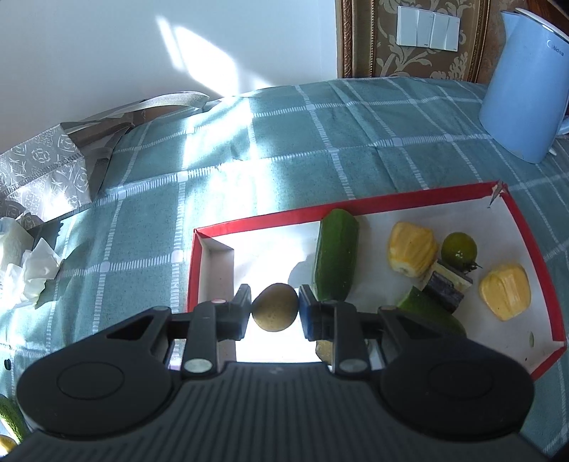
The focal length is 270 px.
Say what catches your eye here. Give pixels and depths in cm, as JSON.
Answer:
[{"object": "yellow ridged fruit segment", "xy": [413, 253], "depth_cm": 18.8}, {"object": "small green round fruit", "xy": [459, 246], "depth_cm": 18.0}]

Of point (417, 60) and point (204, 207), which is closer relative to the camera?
point (204, 207)

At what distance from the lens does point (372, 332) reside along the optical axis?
0.285ft

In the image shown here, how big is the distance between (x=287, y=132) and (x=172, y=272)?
223mm

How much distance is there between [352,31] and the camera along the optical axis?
0.372 meters

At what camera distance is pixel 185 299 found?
0.707ft

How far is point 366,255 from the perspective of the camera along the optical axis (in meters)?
0.216

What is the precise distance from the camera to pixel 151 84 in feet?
1.574

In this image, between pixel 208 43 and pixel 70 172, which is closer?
pixel 70 172

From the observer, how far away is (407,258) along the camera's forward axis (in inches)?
7.42

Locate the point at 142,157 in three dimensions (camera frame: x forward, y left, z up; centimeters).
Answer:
(34.3, 19.3, 9.9)

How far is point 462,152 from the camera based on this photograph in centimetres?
28.2

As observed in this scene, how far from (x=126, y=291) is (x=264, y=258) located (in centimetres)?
14.2

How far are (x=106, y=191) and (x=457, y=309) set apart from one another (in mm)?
419

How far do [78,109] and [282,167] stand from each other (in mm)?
554

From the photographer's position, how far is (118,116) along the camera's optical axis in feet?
1.235

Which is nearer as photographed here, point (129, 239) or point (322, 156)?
point (129, 239)

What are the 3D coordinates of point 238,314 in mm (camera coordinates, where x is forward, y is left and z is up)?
(101, 15, -36)
